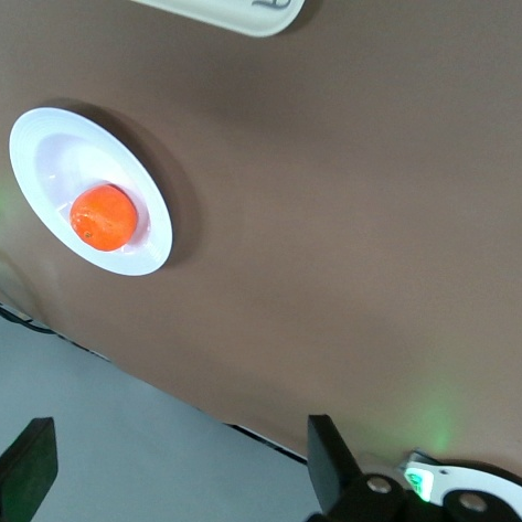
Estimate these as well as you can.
To pick up the orange, how wide is it across in centimeters? Reply in plain English. The true width of the orange is 7.2 cm.
Please tell me the depth of the pale plate @ 251,17 as seen from the camera. Measure in centimeters. Reply in plain English. The picture puts the pale plate @ 251,17 at a depth of 29.5 cm.
Tell me the distance from the viewpoint to the orange. Measure in centimeters. Reply in plain English. From where the picture was taken, the orange is about 46.2 cm away.
